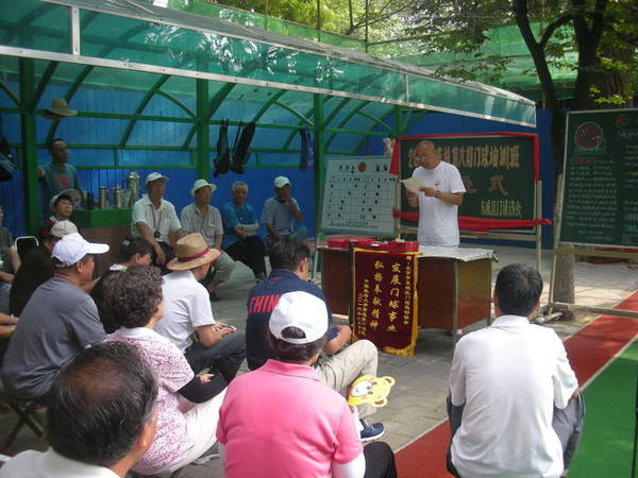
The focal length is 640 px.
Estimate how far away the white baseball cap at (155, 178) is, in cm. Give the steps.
Opposite edges: (145, 183), (168, 177)
Physical span ≈ 22.7 cm
Span in the image = sqrt((168 - 145)^2 + (183 - 177)^2) = 24 px
Depth = focal length * physical span / span in the image = 640 * 22.7 / 24 = 605.3 cm
